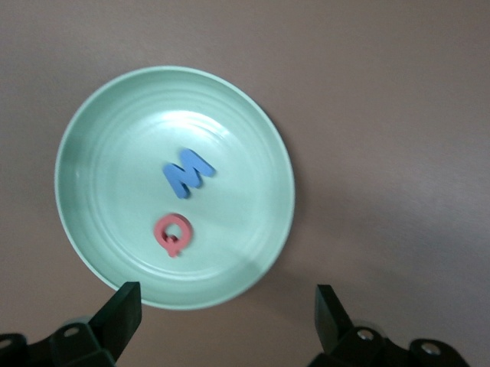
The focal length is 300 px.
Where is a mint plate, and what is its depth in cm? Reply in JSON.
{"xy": [108, 138], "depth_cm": 25.4}
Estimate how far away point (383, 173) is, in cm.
24.6
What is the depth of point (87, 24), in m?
0.252
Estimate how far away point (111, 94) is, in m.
0.238
